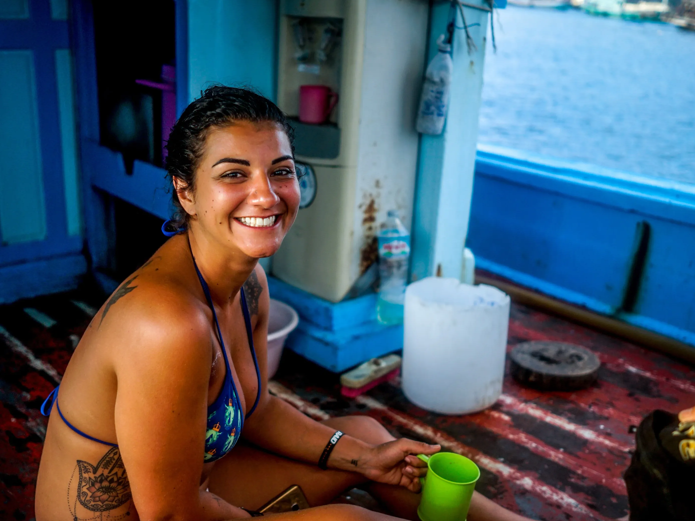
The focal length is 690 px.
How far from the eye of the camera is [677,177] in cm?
1944

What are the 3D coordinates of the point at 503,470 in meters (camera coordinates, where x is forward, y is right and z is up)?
(2.70, 0.61, -0.82)

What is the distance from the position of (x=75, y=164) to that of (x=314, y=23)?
1.77 meters

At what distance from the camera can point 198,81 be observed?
3118 mm

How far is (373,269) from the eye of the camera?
11.4ft

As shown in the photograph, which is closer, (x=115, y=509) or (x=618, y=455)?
(x=115, y=509)

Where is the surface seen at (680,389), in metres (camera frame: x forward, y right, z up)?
(3.38, 1.65, -0.64)

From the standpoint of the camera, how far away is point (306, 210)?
3.42 metres

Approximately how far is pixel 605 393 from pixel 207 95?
2.47m

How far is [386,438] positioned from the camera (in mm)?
2295

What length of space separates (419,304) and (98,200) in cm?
221

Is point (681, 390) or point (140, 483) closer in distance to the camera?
point (140, 483)

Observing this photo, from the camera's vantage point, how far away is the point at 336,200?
327cm

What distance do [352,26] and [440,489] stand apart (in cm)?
199

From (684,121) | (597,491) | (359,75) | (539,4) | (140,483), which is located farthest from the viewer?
(539,4)

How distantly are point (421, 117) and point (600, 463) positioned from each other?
5.59 feet

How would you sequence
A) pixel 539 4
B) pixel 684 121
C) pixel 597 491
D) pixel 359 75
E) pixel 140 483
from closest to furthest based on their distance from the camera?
pixel 140 483 → pixel 597 491 → pixel 359 75 → pixel 684 121 → pixel 539 4

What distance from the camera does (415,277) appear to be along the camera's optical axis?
3.60 meters

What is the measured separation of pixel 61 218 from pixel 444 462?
3016 millimetres

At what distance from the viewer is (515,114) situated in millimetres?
29240

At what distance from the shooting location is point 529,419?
306 cm

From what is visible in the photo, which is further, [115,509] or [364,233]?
[364,233]

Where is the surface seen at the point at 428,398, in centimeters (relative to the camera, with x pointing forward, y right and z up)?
(308, 36, -61)
